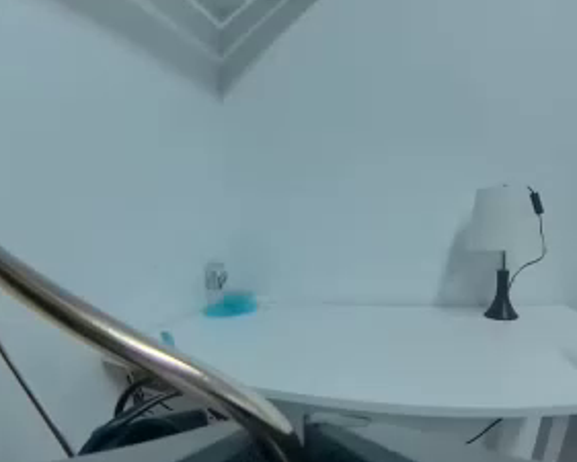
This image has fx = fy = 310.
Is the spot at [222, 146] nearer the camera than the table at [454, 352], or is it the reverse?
table at [454, 352]
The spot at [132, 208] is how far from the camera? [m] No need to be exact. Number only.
0.78
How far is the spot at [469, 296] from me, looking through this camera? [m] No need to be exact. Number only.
0.89
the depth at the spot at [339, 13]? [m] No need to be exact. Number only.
1.03
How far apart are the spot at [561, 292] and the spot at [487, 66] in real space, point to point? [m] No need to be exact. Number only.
0.77
